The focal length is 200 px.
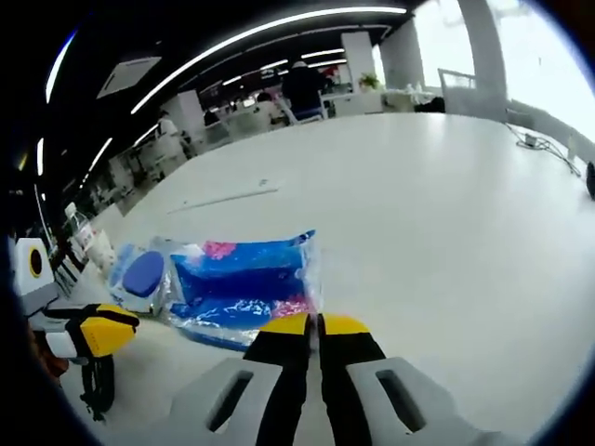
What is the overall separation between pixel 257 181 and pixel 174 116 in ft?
18.74

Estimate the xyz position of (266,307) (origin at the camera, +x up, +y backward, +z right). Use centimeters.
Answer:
(-5.9, -13.3, -3.1)

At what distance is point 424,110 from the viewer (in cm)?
162.6

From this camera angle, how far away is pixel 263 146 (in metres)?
0.57

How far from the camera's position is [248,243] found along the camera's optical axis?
0.563ft

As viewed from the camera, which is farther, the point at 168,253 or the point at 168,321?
the point at 168,253

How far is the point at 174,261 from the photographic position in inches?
5.73

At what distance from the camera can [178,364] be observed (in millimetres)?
105

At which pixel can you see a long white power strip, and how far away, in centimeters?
(224,198), 32.2 centimeters

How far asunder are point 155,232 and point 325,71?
5787 mm

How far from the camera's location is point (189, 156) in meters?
2.90

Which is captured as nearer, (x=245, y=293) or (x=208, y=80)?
(x=245, y=293)

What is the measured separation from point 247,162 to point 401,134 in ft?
1.28

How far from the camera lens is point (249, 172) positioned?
39.6cm

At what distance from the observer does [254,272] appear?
13.9 cm

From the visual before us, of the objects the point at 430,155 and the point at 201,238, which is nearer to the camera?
the point at 201,238

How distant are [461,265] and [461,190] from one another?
12.4 cm

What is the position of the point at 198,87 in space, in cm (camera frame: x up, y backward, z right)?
(394.8, -389.2, -316.2)

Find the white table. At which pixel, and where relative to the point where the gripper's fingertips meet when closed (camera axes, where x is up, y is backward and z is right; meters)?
[419, 242], offset (0.041, -0.027, 0.086)
